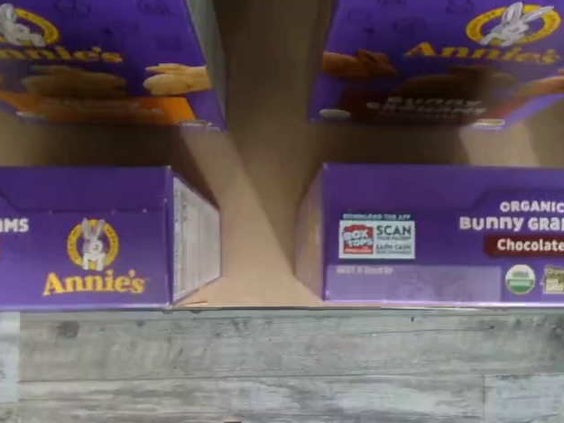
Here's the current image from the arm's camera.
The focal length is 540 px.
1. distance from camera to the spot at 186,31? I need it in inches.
8.5 inches
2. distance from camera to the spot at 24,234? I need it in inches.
6.8 inches
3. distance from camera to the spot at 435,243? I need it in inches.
7.0 inches
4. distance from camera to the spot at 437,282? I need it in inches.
6.9 inches
